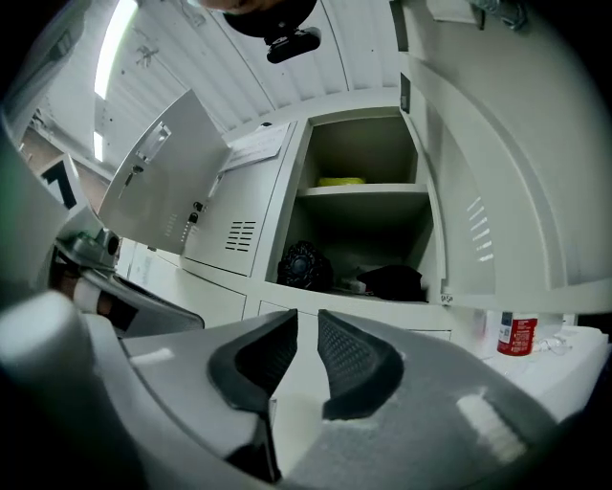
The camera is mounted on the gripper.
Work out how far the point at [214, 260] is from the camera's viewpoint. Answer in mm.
264 millimeters
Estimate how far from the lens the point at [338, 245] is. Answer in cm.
55.5 centimeters
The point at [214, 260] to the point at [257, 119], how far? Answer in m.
1.608 meters
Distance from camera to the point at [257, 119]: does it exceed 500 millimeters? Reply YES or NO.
YES
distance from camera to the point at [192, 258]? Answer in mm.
296 millimeters
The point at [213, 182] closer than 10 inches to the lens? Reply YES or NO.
NO
